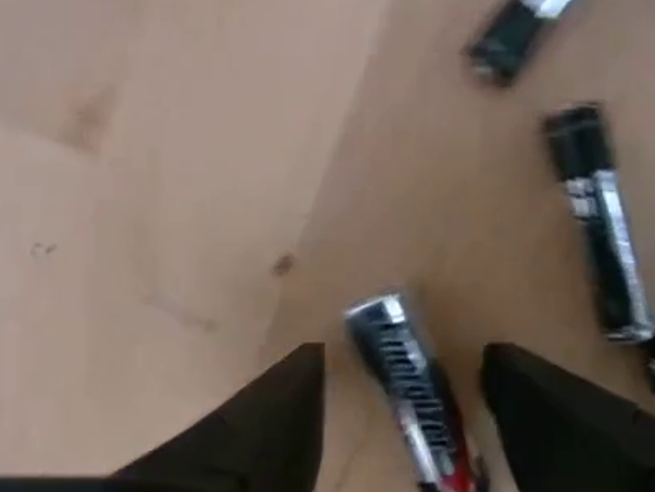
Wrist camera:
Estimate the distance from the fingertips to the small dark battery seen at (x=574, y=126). approximately 5.5 cm
